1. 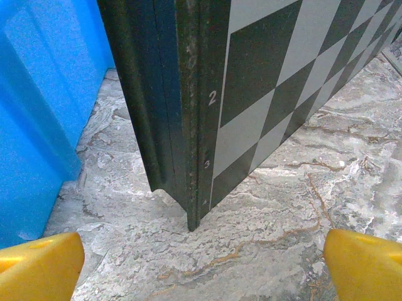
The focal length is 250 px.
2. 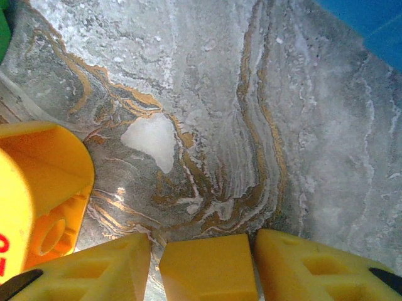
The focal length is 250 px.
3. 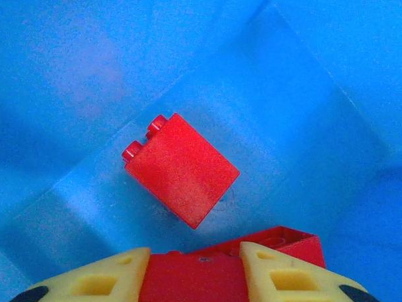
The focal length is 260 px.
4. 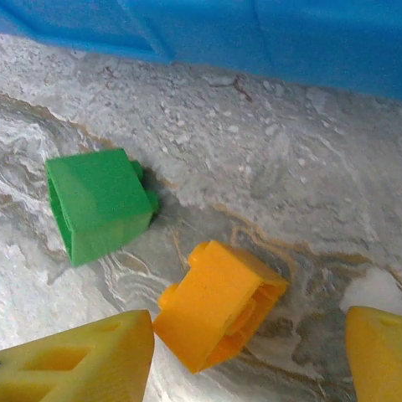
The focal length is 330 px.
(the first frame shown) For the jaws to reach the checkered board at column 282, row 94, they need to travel 4.3 cm right, 4.3 cm up and 6.2 cm forward.
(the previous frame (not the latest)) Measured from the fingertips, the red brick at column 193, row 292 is 2.6 cm away.
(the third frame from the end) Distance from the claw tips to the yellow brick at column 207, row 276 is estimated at 1.8 cm.
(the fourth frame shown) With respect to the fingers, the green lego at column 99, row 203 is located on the left.
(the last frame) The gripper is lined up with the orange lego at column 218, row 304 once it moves 0.9 cm left and 0.6 cm up.
